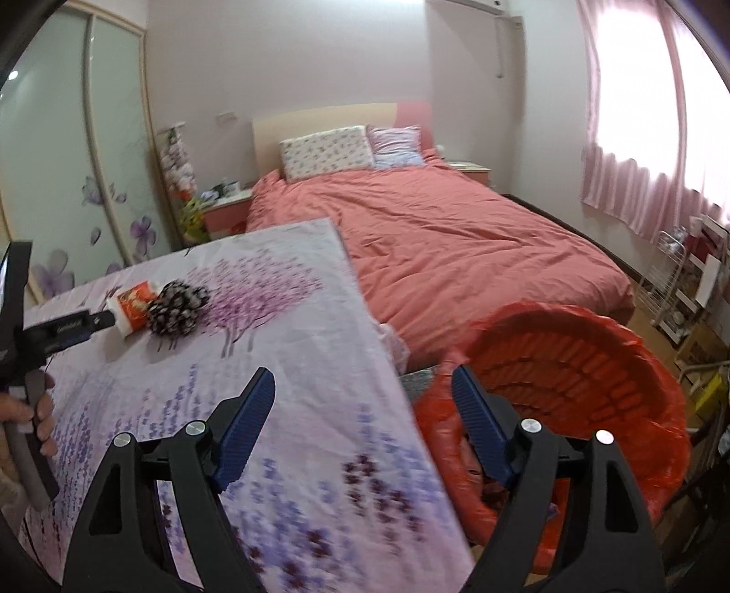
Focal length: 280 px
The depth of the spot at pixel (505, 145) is 239.6 cm.
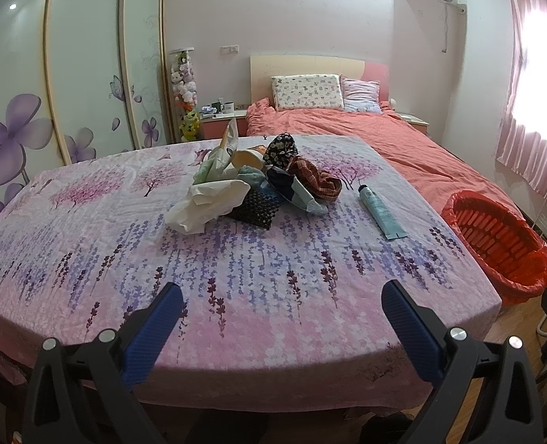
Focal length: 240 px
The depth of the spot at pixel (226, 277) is 25.3 cm.
